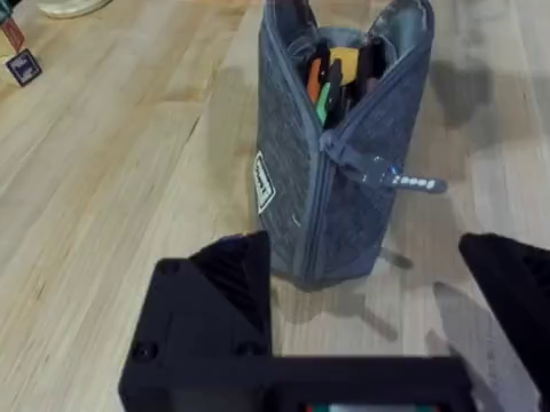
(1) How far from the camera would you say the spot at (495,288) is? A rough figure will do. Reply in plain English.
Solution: That's 175 millimetres.
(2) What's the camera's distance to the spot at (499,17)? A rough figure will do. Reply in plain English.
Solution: Looks like 420 millimetres.
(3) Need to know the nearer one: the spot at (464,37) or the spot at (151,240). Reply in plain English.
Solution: Looks like the spot at (151,240).
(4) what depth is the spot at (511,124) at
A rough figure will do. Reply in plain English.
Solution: It's roughly 332 millimetres from the lens.
